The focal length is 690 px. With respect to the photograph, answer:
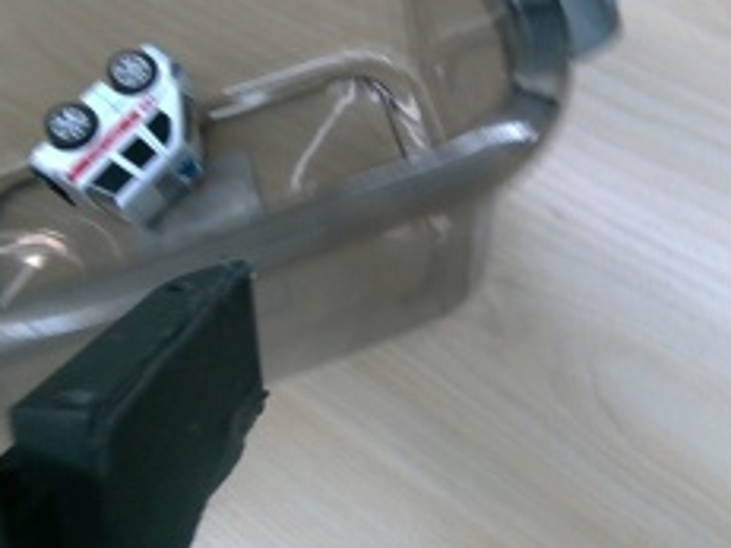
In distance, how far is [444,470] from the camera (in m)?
0.232

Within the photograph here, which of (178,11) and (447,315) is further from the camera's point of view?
(178,11)

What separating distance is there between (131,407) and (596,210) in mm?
219

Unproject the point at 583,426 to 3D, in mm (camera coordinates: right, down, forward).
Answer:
(75, 52, 227)

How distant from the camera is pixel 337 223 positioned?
128mm

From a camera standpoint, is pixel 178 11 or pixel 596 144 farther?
pixel 178 11

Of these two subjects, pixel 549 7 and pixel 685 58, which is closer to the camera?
pixel 549 7

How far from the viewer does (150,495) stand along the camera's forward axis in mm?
72

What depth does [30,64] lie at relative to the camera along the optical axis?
0.330m

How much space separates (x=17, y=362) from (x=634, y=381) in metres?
0.182

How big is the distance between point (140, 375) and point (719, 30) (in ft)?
0.948

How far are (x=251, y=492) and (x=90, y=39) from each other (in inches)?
8.52

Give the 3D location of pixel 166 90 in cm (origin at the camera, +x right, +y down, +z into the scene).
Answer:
(-6.9, -6.6, 25.8)

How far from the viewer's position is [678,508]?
212 mm

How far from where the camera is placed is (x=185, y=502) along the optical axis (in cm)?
7.8

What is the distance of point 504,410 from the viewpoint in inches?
9.25

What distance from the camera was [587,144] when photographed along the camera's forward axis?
0.264 m

